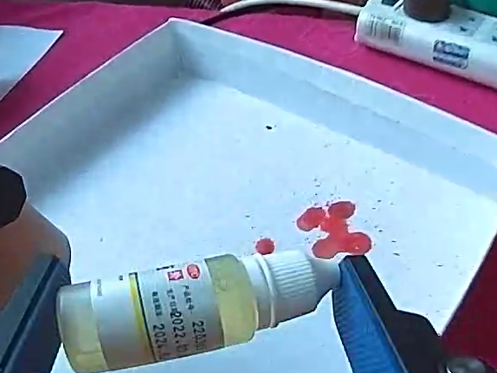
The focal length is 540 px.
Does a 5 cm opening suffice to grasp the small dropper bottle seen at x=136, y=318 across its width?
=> Yes
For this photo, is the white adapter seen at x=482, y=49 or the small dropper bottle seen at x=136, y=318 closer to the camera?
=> The small dropper bottle
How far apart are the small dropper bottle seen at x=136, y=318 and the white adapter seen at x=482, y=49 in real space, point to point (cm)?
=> 29.3 cm
